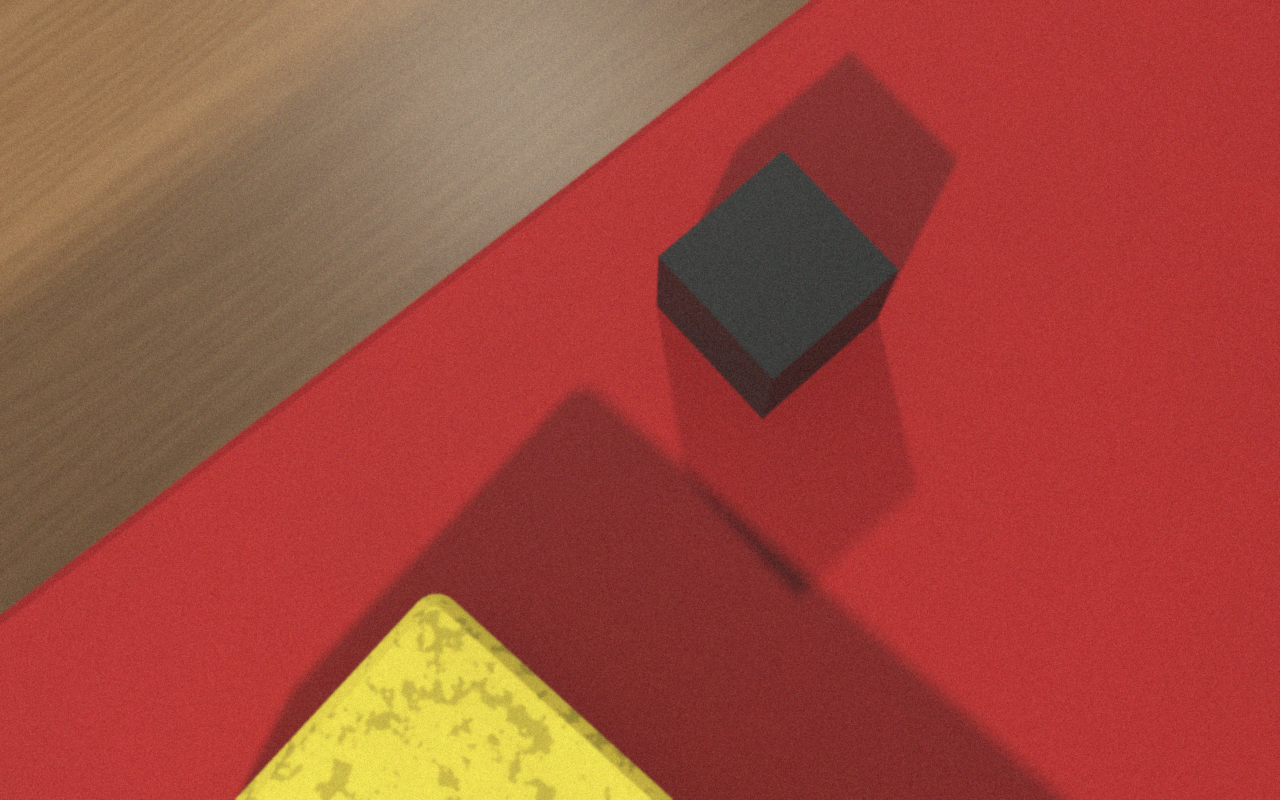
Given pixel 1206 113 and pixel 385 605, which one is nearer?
pixel 385 605

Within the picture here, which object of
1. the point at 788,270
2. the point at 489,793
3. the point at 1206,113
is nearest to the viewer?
the point at 489,793

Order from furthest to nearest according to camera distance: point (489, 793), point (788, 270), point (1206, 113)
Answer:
1. point (1206, 113)
2. point (788, 270)
3. point (489, 793)

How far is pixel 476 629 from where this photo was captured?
266 mm

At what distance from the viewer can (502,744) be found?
0.856 ft

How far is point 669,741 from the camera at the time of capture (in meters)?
0.30

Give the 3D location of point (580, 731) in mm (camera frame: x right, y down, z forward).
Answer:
(-8, 45, 262)

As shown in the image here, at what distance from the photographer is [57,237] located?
3.632ft

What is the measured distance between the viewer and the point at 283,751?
26.2 cm

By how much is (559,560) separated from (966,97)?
0.341 feet

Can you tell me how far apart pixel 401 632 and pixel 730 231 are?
0.08m

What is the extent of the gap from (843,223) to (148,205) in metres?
0.88

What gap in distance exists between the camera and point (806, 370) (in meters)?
0.30

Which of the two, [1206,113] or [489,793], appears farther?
[1206,113]

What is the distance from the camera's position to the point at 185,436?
1.08 meters

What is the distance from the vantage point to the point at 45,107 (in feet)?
3.69

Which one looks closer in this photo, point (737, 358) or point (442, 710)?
point (442, 710)

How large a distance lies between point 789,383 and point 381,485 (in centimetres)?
6.7

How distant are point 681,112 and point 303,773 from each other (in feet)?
0.42

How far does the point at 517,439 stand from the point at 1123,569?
9.9 centimetres

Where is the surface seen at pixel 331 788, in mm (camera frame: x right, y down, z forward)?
(-41, 52, 259)

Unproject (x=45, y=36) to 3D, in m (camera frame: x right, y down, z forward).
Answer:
(-0.349, -0.213, 1.137)

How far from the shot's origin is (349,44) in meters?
1.14
